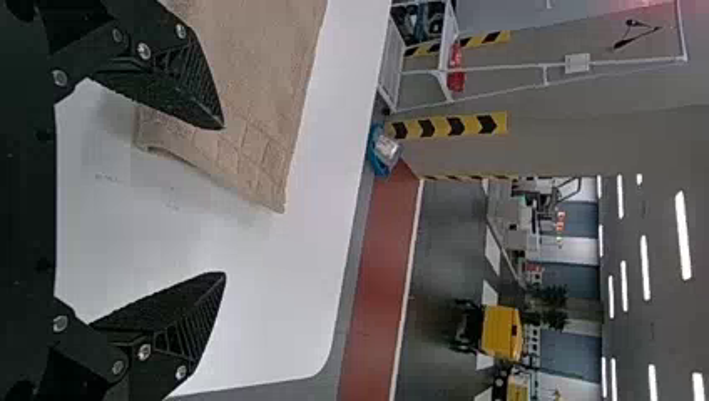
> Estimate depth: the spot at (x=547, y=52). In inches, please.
85 in
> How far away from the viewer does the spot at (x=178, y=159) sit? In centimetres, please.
27 cm
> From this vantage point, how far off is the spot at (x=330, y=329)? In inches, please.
18 in
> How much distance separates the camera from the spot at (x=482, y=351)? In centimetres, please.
449 cm
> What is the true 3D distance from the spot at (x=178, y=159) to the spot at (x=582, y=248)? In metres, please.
14.84 m
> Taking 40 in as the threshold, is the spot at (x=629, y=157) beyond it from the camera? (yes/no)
yes
